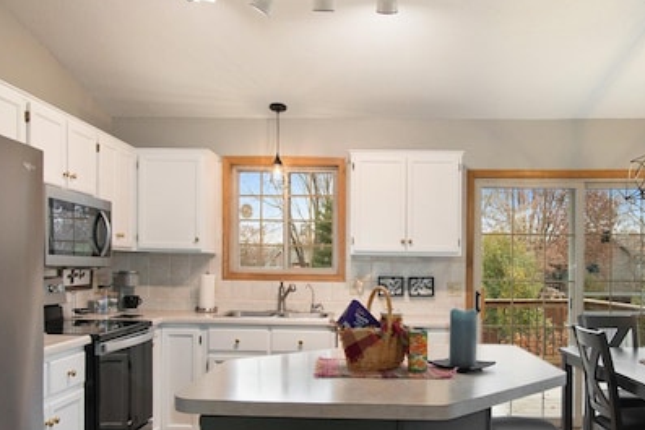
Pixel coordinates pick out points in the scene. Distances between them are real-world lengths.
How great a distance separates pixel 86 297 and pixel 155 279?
57 centimetres

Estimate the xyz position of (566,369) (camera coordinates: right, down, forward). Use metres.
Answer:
(1.58, 1.00, 3.32)

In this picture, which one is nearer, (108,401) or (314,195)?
(108,401)

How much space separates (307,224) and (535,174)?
1929 millimetres

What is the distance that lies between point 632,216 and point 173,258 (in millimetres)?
3792

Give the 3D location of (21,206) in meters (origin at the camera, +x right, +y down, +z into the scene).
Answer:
(-1.11, -0.02, 2.14)

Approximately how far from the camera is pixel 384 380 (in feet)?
5.62

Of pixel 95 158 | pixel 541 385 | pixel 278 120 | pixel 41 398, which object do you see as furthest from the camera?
pixel 278 120

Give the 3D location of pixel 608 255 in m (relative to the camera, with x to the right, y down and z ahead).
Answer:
(2.34, 0.33, 4.24)

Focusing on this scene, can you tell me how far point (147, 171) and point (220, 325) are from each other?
133 cm

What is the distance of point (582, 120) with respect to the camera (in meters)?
4.35

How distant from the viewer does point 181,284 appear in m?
4.55

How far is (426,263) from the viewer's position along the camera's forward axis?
4.37 m

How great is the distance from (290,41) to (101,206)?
1.63m

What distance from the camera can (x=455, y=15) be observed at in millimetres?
3311

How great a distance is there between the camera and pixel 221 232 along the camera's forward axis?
4.58m

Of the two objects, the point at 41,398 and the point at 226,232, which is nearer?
the point at 41,398

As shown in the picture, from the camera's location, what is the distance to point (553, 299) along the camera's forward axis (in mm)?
4276

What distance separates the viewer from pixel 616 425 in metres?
2.54

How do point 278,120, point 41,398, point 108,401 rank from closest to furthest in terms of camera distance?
1. point 41,398
2. point 108,401
3. point 278,120

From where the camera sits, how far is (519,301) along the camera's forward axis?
170 inches

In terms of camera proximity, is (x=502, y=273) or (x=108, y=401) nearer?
(x=108, y=401)

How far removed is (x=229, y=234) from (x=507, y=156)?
2.40 m
